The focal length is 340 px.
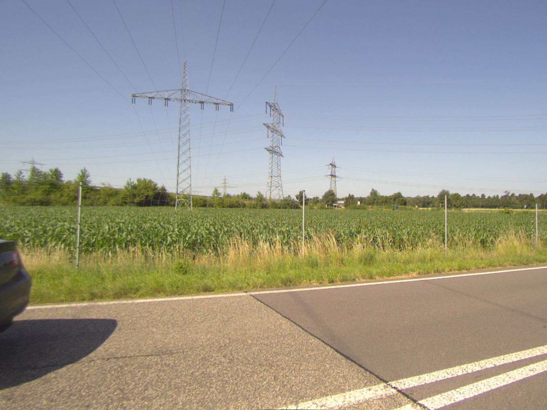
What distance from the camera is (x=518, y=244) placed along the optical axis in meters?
11.8

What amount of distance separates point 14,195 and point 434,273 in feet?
308

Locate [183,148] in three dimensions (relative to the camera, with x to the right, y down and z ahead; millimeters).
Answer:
(-18530, -11182, 71024)

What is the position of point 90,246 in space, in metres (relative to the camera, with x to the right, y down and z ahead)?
(-5.51, 1.21, 10.46)

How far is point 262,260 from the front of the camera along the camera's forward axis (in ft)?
26.2

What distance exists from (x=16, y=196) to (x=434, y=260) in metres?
93.2

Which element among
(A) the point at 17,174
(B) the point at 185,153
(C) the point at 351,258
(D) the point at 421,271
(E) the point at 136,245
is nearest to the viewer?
(D) the point at 421,271

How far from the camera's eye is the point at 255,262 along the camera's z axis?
785cm

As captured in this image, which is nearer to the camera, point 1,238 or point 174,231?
point 1,238

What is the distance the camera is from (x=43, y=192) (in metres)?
81.7

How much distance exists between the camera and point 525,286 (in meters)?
6.31

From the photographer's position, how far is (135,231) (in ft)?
40.1

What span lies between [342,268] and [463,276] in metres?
2.69

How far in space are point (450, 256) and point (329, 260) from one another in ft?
12.5

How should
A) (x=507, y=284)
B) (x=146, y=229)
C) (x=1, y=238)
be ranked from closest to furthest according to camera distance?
(x=1, y=238) → (x=507, y=284) → (x=146, y=229)

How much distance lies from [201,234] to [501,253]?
10.4 metres

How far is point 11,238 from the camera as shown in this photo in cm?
313

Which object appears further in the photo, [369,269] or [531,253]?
[531,253]

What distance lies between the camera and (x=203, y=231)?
12.5 m

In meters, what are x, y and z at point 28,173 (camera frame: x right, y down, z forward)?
(-57.14, -6.98, 82.11)

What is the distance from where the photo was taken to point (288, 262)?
7.86 m

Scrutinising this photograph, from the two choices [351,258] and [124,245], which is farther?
[124,245]

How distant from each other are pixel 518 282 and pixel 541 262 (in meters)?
3.75
